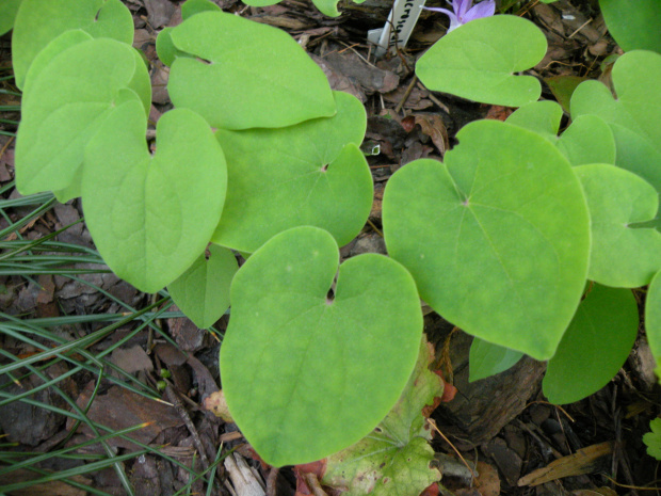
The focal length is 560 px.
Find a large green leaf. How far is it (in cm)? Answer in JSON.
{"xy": [494, 236], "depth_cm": 20.7}
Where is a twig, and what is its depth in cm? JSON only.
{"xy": [187, 421], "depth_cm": 31.9}
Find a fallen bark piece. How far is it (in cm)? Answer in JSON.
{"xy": [569, 465], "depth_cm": 31.7}
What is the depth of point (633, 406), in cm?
31.7
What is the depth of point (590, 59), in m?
0.339
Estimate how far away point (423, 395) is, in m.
0.280
